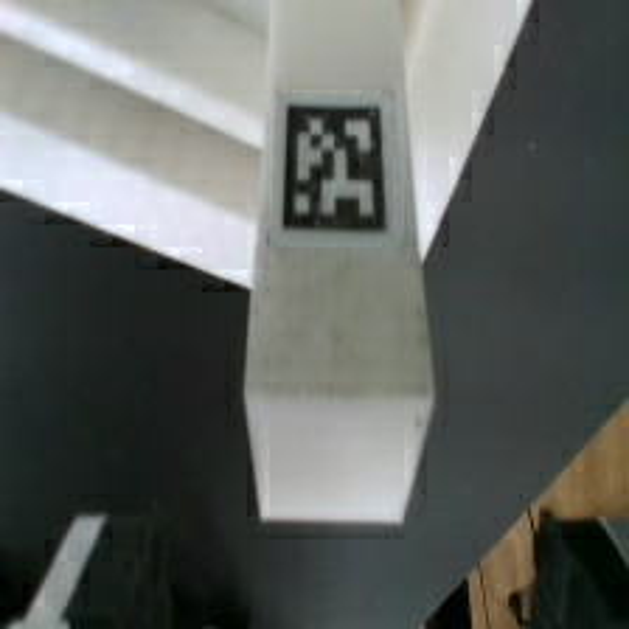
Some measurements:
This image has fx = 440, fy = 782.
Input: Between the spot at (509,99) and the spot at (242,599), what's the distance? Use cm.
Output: 33.7 cm
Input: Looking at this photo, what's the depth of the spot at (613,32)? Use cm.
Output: 15.1 cm
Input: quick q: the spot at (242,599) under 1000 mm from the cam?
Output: Yes
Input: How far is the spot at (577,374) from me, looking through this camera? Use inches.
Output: 9.3 in
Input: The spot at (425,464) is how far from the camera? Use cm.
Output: 28.5 cm
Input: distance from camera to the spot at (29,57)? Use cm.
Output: 15.0 cm
